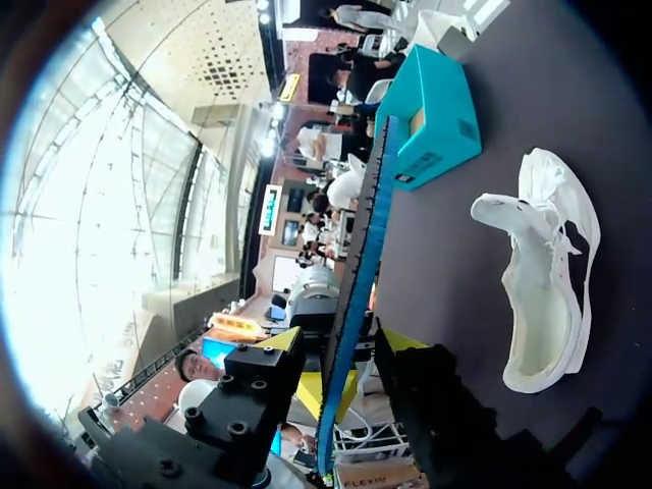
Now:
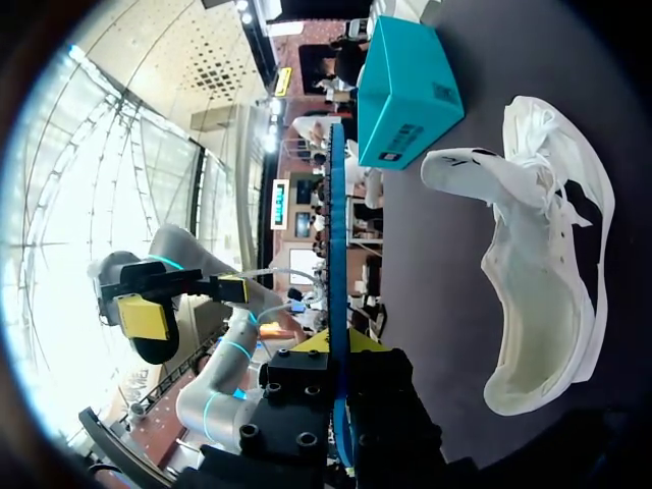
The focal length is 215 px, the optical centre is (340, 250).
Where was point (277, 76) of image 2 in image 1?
[285, 81]
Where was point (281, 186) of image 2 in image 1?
[274, 192]
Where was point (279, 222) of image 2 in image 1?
[268, 228]
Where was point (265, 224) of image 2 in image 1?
[253, 228]
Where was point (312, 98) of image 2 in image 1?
[314, 107]
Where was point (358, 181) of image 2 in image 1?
[354, 196]
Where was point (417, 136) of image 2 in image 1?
[434, 163]
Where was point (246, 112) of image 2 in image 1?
[247, 113]
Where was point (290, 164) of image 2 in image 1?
[285, 171]
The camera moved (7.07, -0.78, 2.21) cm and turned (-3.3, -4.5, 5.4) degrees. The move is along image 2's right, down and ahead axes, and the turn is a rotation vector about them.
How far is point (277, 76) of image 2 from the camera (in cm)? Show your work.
Match in image 1: (285, 81)
Lens distortion: too large to triangulate
Estimated depth ≈ 455.8 cm
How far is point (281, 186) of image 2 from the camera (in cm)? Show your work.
Match in image 1: (274, 192)
Lens distortion: small
With the camera's turn undone = (274, 192) rotated by (3.3, 4.5, -5.4) degrees = (285, 186)
Disparity in x = 285 - 281 = 4 px, too small to triangulate
Estimated depth ≈ 638.5 cm
